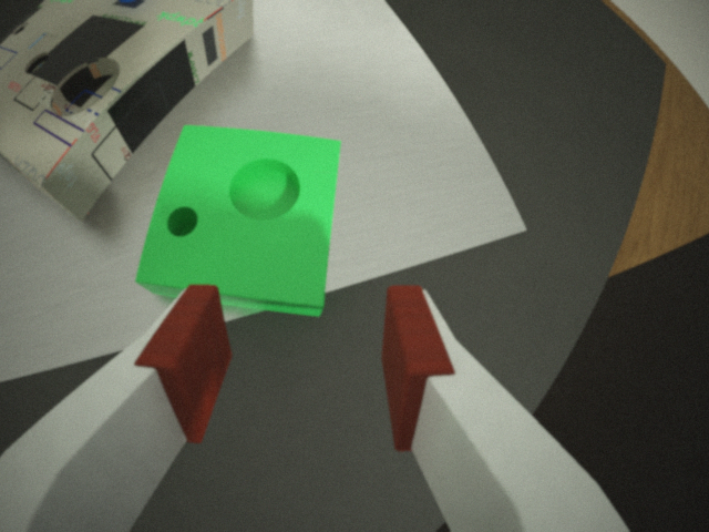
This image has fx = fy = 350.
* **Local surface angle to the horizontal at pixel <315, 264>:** 0°
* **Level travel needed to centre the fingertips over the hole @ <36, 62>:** 21 centimeters
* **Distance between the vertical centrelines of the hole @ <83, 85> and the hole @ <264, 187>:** 11 centimeters
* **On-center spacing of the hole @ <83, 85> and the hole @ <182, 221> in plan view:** 9 centimeters
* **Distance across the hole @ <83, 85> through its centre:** 4 centimeters
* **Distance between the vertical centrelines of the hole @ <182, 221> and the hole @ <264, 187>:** 3 centimeters
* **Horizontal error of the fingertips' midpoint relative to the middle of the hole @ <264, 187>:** 6 centimeters
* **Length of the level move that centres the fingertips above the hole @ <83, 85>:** 15 centimeters
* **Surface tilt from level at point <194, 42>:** 90°
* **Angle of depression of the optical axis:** 70°
